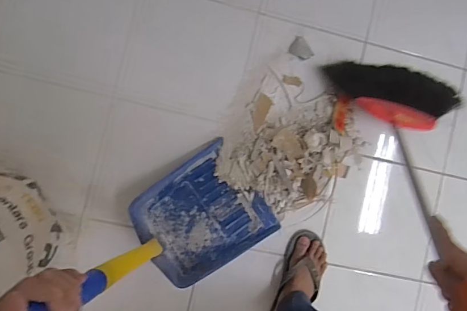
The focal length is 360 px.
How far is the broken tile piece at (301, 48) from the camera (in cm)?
95.5
